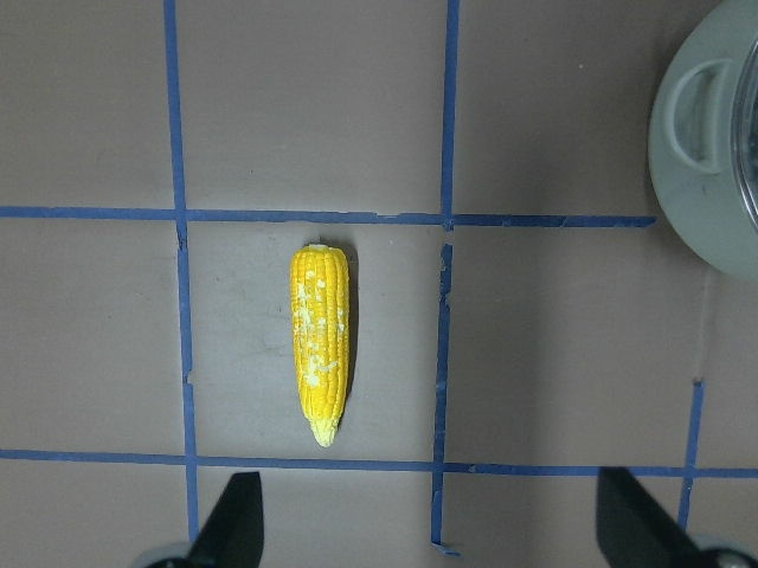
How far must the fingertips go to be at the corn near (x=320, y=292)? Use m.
It's 0.318 m.
